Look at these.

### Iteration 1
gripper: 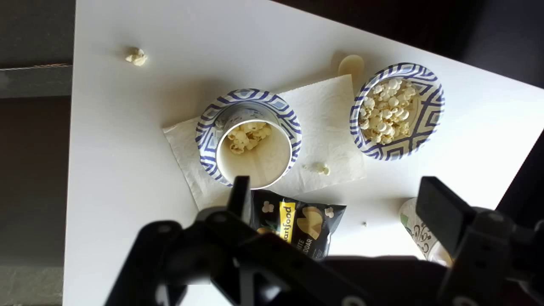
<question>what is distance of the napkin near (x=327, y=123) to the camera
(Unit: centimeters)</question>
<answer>48.7</answer>
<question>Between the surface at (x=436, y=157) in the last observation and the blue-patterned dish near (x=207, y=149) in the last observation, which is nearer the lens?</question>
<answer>blue-patterned dish near (x=207, y=149) in the last observation</answer>
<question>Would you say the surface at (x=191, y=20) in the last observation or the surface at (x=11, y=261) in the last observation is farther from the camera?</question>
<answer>surface at (x=11, y=261) in the last observation</answer>

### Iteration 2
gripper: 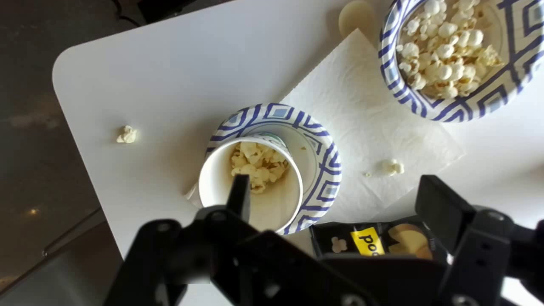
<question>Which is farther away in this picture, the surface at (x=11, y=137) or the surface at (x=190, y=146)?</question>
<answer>surface at (x=11, y=137)</answer>
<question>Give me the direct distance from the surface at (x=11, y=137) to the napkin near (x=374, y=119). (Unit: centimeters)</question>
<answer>150.6</answer>

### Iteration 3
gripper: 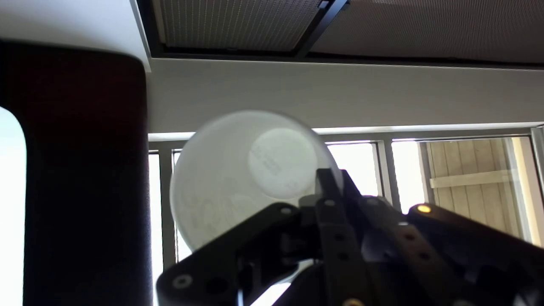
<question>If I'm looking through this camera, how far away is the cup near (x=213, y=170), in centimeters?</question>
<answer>19.3</answer>
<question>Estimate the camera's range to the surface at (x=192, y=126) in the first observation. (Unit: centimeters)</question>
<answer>45.3</answer>
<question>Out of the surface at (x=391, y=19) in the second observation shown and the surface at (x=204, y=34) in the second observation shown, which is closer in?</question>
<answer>surface at (x=391, y=19) in the second observation shown</answer>

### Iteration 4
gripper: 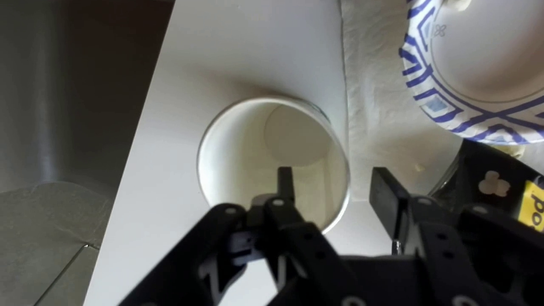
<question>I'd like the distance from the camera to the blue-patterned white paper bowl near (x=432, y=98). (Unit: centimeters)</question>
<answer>21.9</answer>
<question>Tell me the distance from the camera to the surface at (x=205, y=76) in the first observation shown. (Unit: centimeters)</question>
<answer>43.1</answer>
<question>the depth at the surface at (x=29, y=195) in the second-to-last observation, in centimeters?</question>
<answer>73.2</answer>
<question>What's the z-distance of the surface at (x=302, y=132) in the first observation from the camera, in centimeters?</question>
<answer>49.0</answer>
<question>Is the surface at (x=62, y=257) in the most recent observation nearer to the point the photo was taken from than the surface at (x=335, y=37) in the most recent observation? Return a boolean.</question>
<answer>false</answer>
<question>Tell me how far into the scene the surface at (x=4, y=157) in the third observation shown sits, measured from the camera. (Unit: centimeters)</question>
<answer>32.3</answer>
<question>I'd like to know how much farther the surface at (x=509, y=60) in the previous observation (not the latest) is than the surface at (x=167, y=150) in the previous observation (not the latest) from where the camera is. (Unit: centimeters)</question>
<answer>28.3</answer>
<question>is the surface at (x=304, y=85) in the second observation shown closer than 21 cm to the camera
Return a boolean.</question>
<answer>false</answer>
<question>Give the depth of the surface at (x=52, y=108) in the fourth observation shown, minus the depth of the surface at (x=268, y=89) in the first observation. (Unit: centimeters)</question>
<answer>20.9</answer>
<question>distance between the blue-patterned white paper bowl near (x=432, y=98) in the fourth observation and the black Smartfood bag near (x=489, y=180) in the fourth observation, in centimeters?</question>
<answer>7.9</answer>
